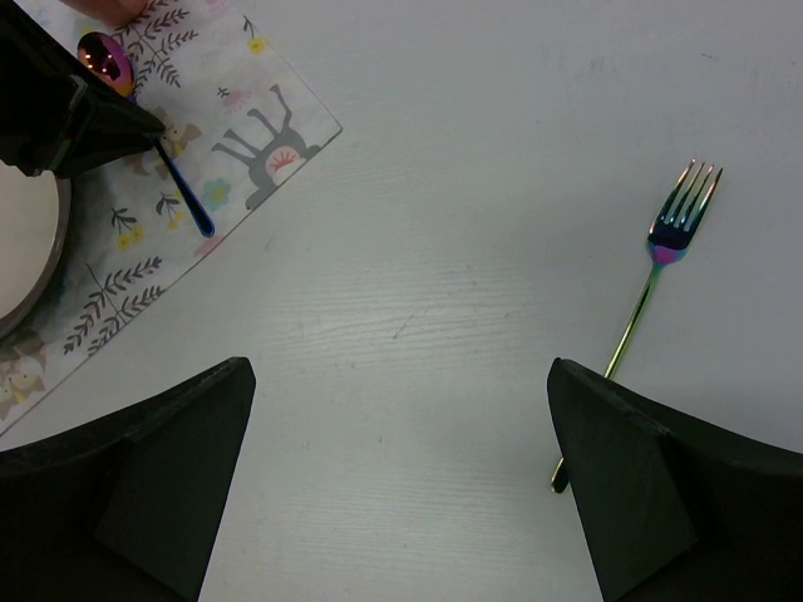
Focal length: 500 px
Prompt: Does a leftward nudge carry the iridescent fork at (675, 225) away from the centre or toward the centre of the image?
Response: Toward the centre.

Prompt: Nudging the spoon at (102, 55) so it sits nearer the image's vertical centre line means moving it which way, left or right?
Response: Right.

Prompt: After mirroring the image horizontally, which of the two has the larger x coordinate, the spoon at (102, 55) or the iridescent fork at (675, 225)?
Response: The spoon.

